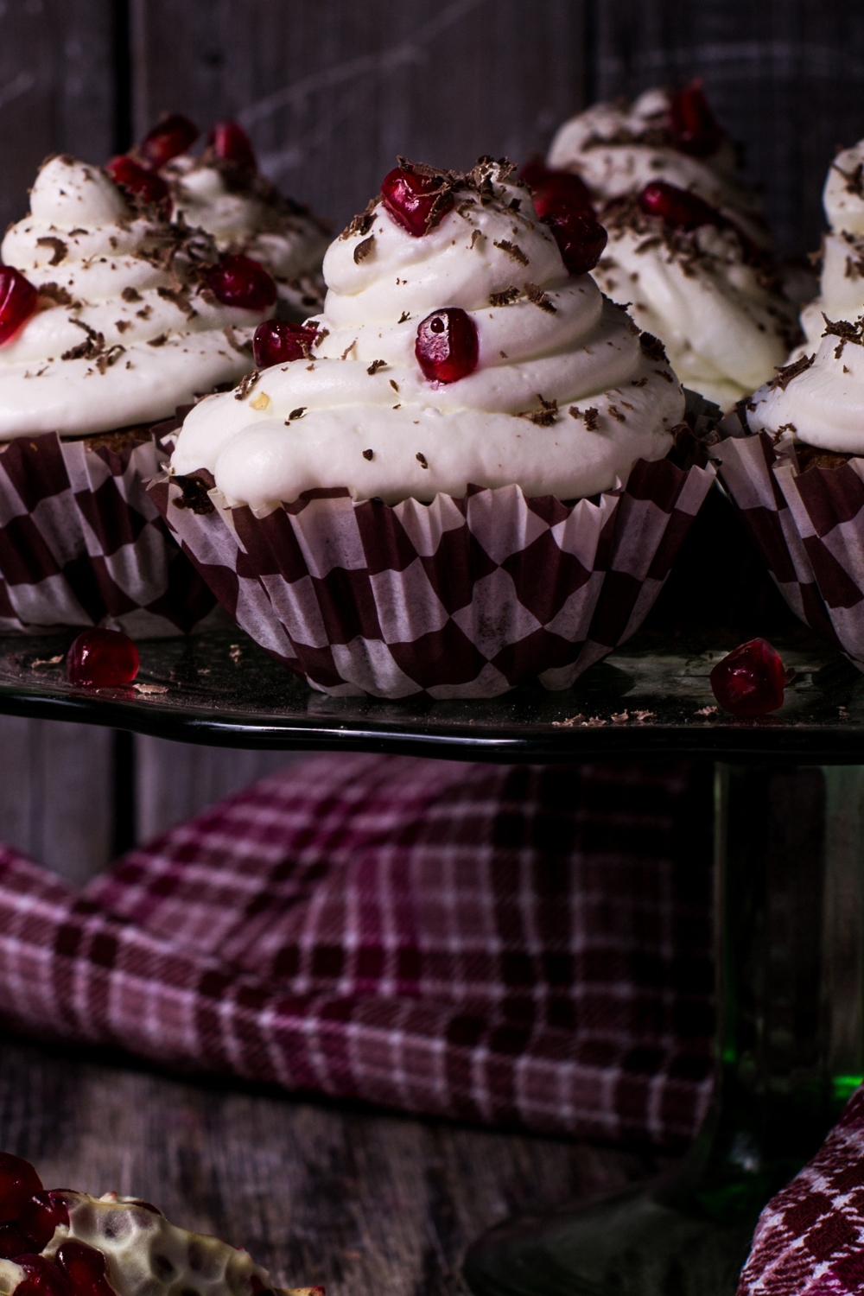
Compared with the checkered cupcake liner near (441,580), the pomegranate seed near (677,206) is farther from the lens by 7.5 centimetres.
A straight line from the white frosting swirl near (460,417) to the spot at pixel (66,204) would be 8.3 centimetres long.
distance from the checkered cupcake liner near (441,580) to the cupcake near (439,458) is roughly 1.6 centimetres
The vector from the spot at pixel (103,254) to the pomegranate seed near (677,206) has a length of 8.9 centimetres.
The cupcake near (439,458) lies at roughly 28.6 centimetres from the camera.
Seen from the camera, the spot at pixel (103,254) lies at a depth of 33.8 centimetres.
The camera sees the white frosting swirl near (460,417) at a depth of 28.9 centimetres.
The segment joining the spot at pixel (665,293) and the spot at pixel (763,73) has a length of 16.2 centimetres.
